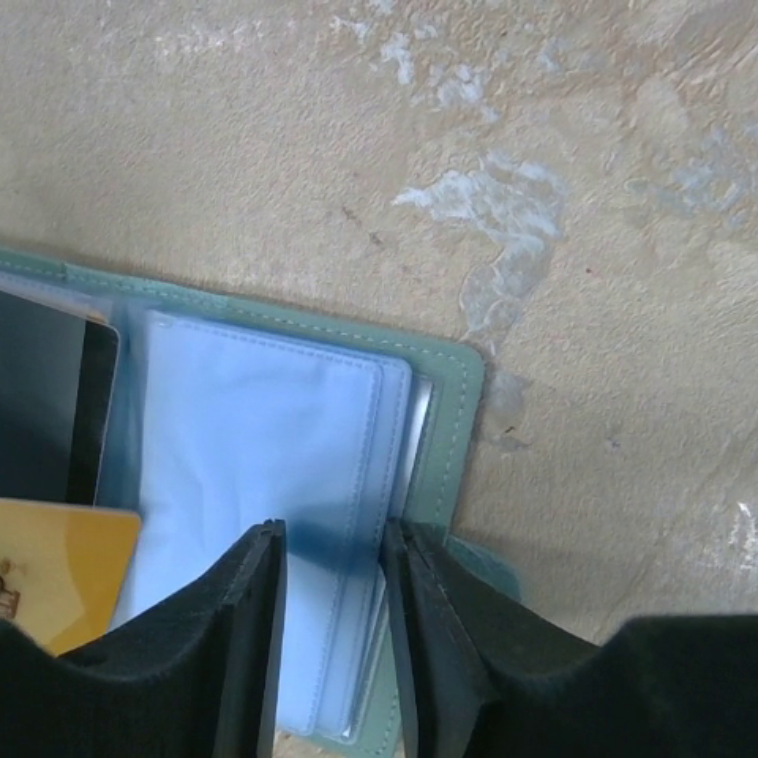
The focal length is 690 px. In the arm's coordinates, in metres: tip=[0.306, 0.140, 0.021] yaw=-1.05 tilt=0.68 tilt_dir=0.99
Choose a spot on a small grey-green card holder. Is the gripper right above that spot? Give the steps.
Small grey-green card holder: pixel (447, 362)
Going straight down, the gripper lands at: (352, 536)
Gap right in the picture ≈ 0.021 m
Gap up in the picture ≈ 0.041 m
Picture right, in the arm's axes = (cos(yaw), sin(yaw)) = (cos(-1.05), sin(-1.05)) = (0.498, -0.867)
Picture up, in the arm's axes = (-sin(yaw), cos(yaw)) = (0.867, 0.498)
Move = gap right × picture right + gap up × picture up = 0.021 × (0.498, -0.867) + 0.041 × (0.867, 0.498) = (0.046, 0.002) m
New position = tip + move = (0.306, 0.140) + (0.046, 0.002) = (0.352, 0.142) m
Length of the move = √(0.046² + 0.002²) = 0.046 m
Lined up (within 0.02 m)? 0.046 ≥ 0.02, so no
